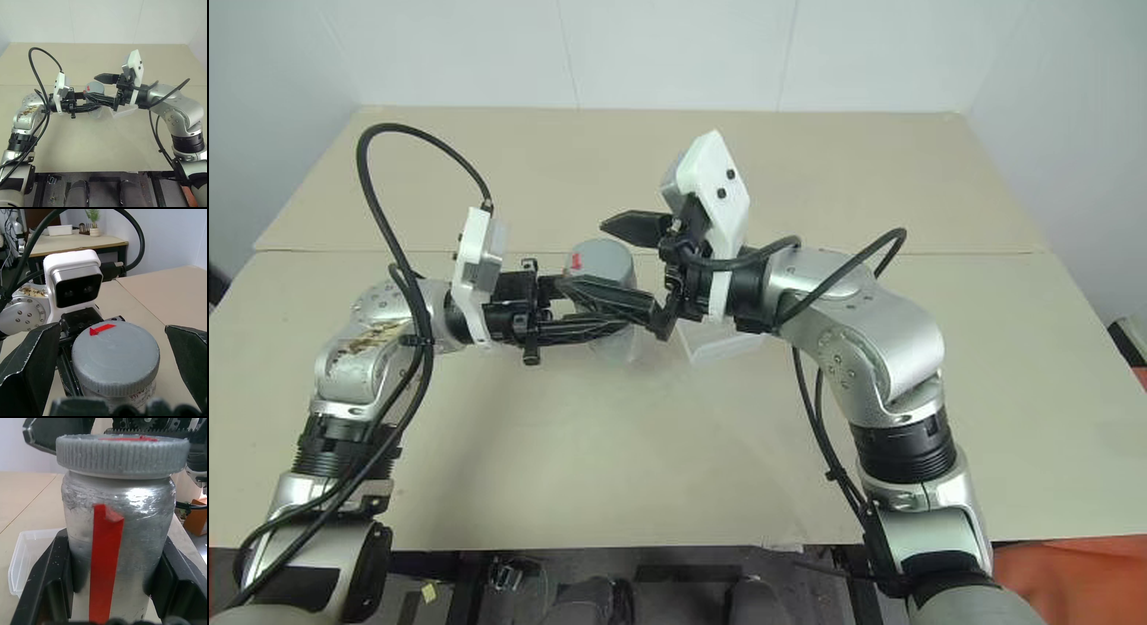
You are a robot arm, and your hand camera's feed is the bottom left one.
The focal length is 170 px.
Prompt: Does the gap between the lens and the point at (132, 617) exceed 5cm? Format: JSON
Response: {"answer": true}

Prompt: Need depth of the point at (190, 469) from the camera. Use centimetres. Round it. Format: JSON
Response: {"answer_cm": 26}

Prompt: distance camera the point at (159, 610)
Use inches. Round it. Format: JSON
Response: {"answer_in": 3}

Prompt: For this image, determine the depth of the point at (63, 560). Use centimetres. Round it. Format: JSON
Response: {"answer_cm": 6}

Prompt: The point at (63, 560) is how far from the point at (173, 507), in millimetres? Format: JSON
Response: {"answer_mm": 46}

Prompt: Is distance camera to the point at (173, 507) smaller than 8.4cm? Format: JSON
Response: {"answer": true}

